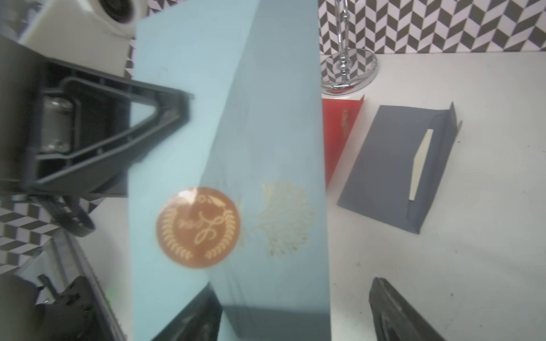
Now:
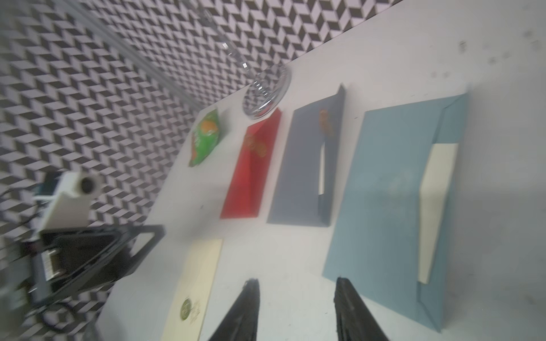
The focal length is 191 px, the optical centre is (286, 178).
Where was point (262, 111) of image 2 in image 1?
[337, 90]
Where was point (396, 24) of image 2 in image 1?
[513, 71]
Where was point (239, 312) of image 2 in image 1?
on the gripper
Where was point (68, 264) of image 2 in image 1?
moved
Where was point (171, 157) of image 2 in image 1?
hidden
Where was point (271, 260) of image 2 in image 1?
[341, 243]
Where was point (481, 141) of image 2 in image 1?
out of view
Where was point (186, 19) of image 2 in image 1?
out of view
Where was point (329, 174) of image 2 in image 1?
[426, 184]
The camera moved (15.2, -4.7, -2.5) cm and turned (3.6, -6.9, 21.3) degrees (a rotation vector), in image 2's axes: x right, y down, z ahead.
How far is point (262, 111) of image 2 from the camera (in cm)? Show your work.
Match in image 1: (337, 90)
Lens distortion: small, but non-square pixels can throw off triangulation
Depth ≈ 44.8 cm
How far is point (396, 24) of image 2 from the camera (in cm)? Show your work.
Match in image 1: (513, 71)
Lens distortion: small, but non-square pixels can throw off triangulation
Depth ≈ 31.6 cm
